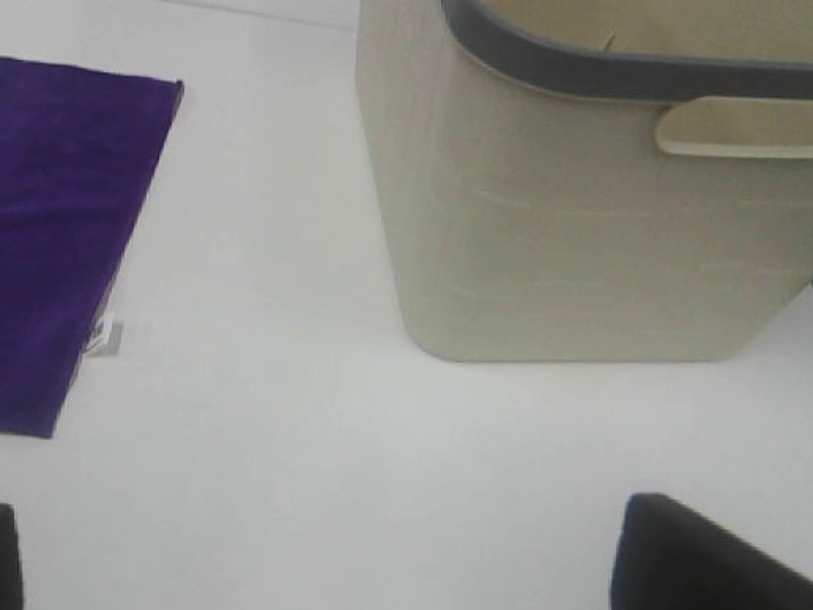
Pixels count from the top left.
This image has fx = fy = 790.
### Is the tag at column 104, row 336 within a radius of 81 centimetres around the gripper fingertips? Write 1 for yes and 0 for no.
1

